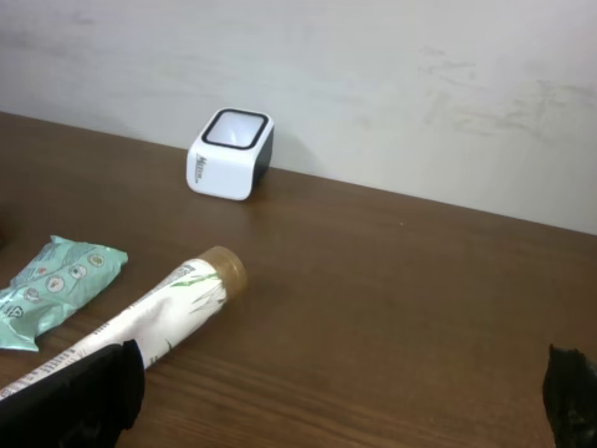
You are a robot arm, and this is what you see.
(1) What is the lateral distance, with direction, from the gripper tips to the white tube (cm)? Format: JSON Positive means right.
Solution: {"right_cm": -11.6}
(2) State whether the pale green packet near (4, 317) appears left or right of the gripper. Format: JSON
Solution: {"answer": "left"}
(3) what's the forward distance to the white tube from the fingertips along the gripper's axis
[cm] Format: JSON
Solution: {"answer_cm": 16.3}
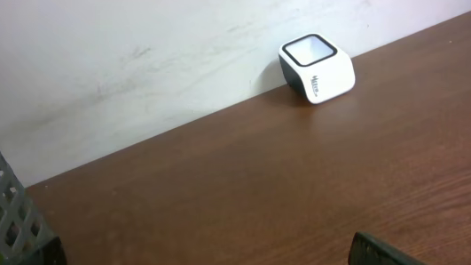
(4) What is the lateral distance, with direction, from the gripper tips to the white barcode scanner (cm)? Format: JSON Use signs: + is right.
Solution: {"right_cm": 17.8}
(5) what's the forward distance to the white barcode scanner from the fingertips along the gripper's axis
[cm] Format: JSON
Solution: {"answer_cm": 41.2}
